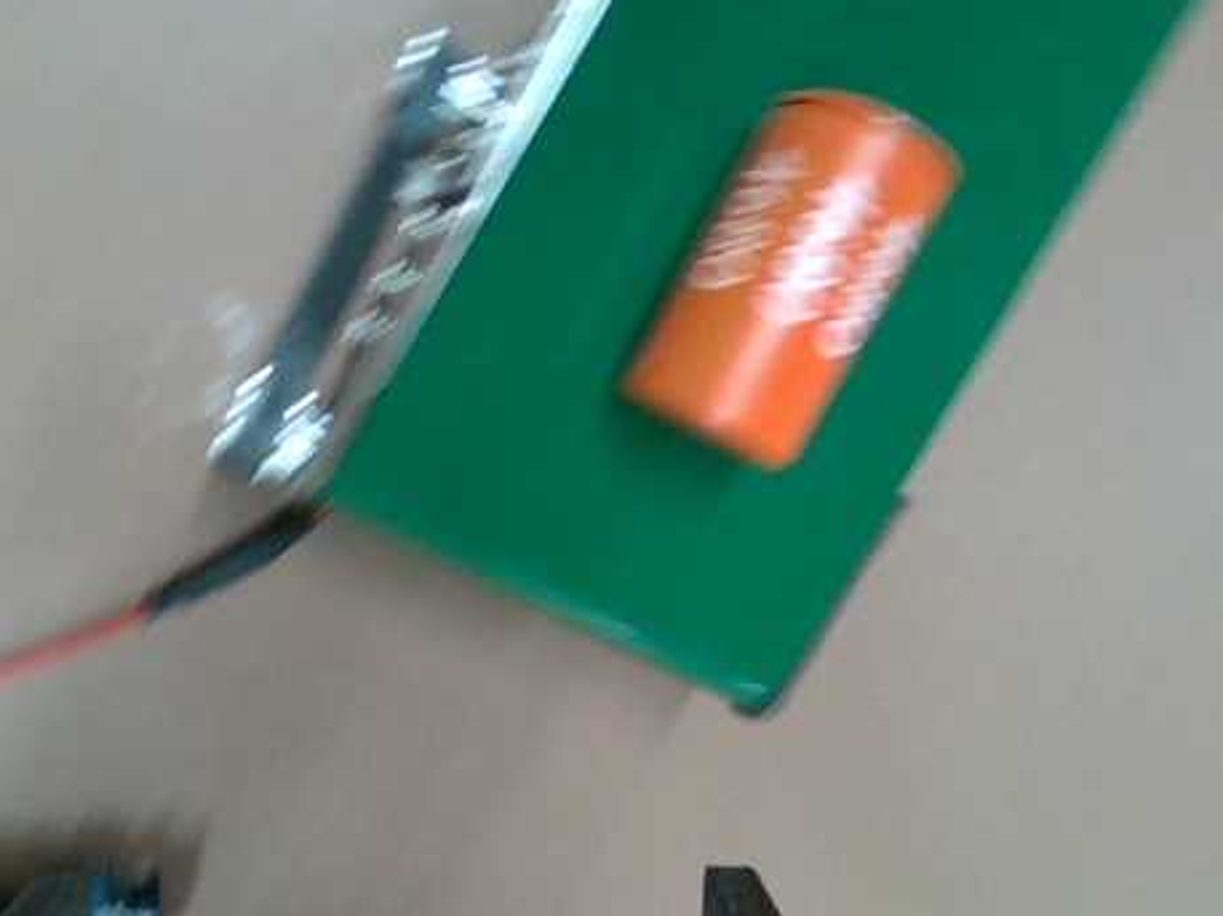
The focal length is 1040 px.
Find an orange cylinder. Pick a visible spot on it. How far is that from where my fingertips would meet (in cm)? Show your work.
Where the fingertips would meet: pixel (405, 894), depth ≈ 16.4 cm
Orange cylinder: pixel (839, 190), depth ≈ 24.8 cm
Forward = object depth - fingertip depth = 24.8 - 16.4 = 8.4 cm
Right of the fingertips ≈ 9.9 cm
Down from the fingertips ≈ -13.7 cm
Straight-line distance = √(forward² + right² + down²) = √(8.4² + 9.9² + (-13.7)²) = 18.9 cm
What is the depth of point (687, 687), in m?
0.380
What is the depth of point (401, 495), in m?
0.264
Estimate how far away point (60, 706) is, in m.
0.324
